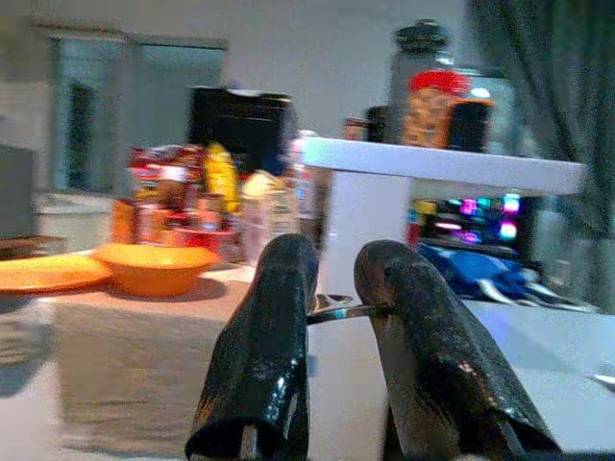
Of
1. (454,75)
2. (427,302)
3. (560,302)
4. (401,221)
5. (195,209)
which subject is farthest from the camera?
(560,302)

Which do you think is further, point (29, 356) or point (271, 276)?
point (29, 356)

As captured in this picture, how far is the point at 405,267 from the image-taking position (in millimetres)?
81

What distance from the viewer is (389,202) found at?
47.1 centimetres

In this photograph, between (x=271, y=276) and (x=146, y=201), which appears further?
(x=146, y=201)

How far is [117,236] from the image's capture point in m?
0.986

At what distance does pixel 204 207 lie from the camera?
0.857 metres

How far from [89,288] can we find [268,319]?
0.611m

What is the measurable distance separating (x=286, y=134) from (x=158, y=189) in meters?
0.376

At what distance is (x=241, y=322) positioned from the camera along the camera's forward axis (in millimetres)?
67

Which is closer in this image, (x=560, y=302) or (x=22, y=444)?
(x=22, y=444)

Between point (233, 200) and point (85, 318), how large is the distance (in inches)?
19.56

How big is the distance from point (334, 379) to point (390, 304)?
461 millimetres

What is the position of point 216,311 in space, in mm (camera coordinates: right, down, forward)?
(-127, 118, 540)

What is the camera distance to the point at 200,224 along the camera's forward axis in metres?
0.867

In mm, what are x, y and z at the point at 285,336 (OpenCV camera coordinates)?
(-3, 18, 63)

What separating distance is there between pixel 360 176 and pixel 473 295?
80.0 cm

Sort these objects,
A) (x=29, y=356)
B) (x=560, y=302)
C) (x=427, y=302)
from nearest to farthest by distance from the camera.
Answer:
(x=427, y=302)
(x=29, y=356)
(x=560, y=302)

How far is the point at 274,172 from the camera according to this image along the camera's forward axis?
1.087 meters

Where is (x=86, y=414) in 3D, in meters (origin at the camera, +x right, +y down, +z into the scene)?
(-0.311, 0.264, 0.543)

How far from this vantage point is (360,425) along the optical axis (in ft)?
1.656

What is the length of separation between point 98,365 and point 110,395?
0.046 m

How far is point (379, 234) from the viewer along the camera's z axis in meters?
0.476
